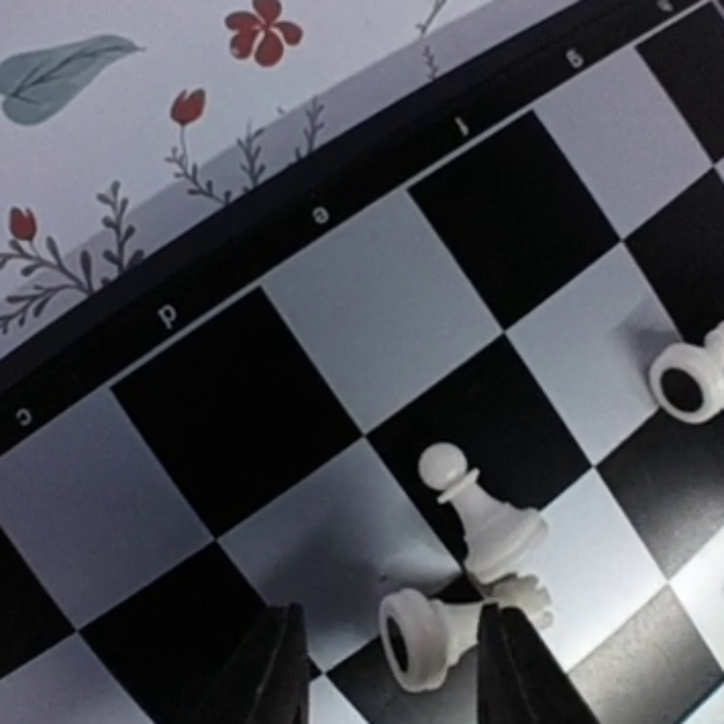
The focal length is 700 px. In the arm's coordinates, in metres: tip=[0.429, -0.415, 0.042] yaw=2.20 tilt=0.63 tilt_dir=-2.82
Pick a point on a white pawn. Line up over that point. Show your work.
White pawn: at (504, 529)
Where the gripper would land: (377, 609)
Offset right in the image: about 0.020 m
Offset up in the image: about 0.014 m
Image right, in the arm's axes = (cos(yaw), sin(yaw)) = (cos(2.20), sin(2.20)) = (-0.589, 0.808)
Image up, in the arm's axes = (-sin(yaw), cos(yaw)) = (-0.808, -0.589)
Move = offset right * image right + offset up * image up = 0.020 * (-0.589, 0.808) + 0.014 * (-0.808, -0.589) = (-0.023, 0.008) m
Goal = tip + move = (0.429, -0.415) + (-0.023, 0.008) = (0.406, -0.407) m
Length of the move = sqrt((-0.023)^2 + 0.008^2) = 0.024 m
Lined up already (within 0.02 m)? 0.024 >= 0.02, so no
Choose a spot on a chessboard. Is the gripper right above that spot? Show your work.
Chessboard: at (19, 600)
Where the gripper would land: (377, 609)
Offset right in the image: about -0.063 m
Offset up in the image: about -0.003 m
Image right, in the arm's axes = (cos(yaw), sin(yaw)) = (cos(2.20), sin(2.20)) = (-0.589, 0.808)
Image up, in the arm's axes = (-sin(yaw), cos(yaw)) = (-0.808, -0.589)
Move = offset right * image right + offset up * image up = -0.063 * (-0.589, 0.808) + (-0.003) * (-0.808, -0.589) = (0.040, -0.049) m
Goal = tip + move = (0.429, -0.415) + (0.040, -0.049) = (0.469, -0.464) m
Length of the move = sqrt(0.040^2 + (-0.049)^2) = 0.063 m
Lined up (within 0.02 m)? 0.063 >= 0.02, so no
